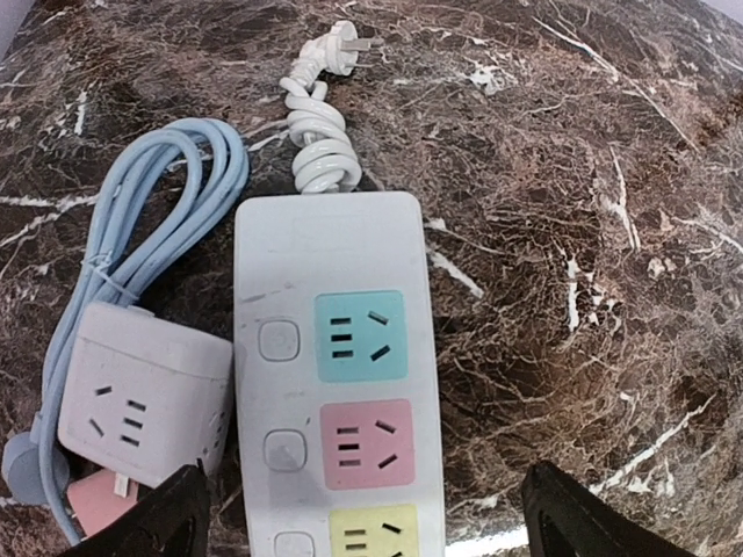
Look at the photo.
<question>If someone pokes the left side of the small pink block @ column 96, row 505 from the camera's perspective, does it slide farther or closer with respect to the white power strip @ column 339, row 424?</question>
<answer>closer</answer>
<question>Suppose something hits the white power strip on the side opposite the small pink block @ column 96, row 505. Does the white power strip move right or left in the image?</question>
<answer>left</answer>
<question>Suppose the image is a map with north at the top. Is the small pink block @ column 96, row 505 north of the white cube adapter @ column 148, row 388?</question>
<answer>no</answer>
